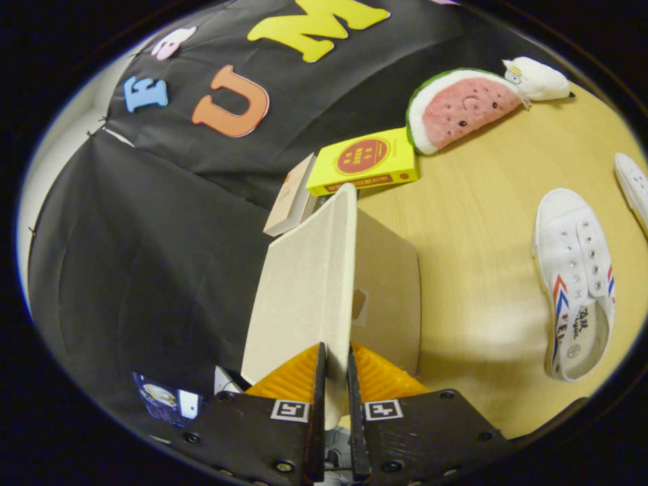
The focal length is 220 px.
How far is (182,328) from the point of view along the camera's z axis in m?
0.765

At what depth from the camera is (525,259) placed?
17.8 centimetres

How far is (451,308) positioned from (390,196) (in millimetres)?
314

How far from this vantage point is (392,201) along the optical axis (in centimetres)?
44.7

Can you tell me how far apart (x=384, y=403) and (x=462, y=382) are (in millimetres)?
218

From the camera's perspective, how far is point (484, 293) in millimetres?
209

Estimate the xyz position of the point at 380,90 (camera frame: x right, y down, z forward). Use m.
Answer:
(0.161, -0.556, 0.498)

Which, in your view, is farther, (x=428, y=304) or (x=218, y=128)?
(x=218, y=128)

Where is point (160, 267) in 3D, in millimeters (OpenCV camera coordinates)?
(-744, 119, 765)

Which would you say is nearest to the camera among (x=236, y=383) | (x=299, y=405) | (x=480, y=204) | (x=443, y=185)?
(x=299, y=405)

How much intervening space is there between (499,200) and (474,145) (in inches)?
6.95

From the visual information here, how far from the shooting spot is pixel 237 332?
899mm

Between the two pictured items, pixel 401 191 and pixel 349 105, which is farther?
pixel 349 105

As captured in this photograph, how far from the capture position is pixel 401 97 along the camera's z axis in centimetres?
50.2

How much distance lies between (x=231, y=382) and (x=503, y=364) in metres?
0.936

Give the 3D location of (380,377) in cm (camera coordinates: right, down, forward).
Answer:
(2.7, 7.8, 8.7)

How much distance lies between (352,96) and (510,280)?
2.343 feet

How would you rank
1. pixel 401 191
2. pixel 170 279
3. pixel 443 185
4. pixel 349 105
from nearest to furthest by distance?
1. pixel 443 185
2. pixel 401 191
3. pixel 349 105
4. pixel 170 279

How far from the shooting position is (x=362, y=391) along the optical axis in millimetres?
76

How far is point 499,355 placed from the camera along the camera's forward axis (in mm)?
151

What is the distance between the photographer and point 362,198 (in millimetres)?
545

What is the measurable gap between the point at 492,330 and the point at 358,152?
19.67 inches

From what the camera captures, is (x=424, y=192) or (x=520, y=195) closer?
(x=520, y=195)
